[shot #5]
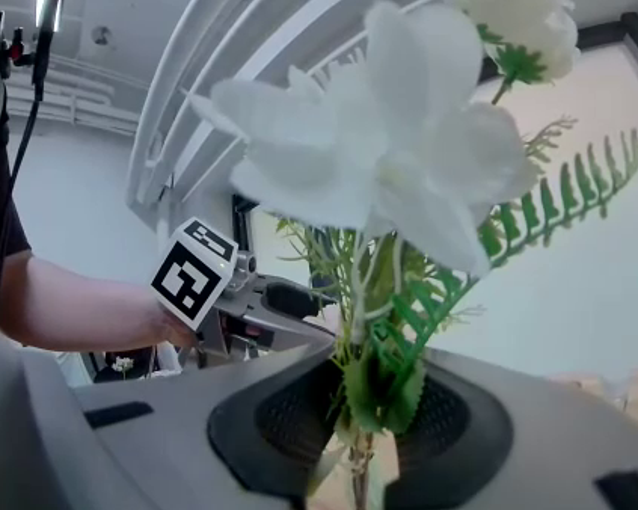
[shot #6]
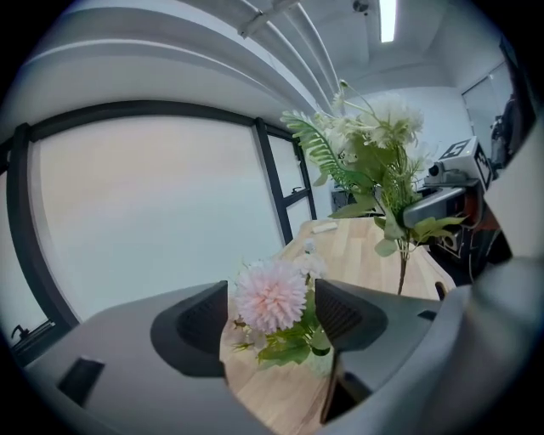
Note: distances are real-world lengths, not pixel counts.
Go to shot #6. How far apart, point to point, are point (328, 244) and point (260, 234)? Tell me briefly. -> Straight line: 629 mm.
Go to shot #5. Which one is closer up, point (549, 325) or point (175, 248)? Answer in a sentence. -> Point (175, 248) sits closer.
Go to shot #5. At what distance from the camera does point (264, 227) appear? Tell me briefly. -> Close to 1706 mm.
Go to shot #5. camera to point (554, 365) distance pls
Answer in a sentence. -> It's about 516 mm away.
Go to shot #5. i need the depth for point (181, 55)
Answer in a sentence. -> That's 713 mm.
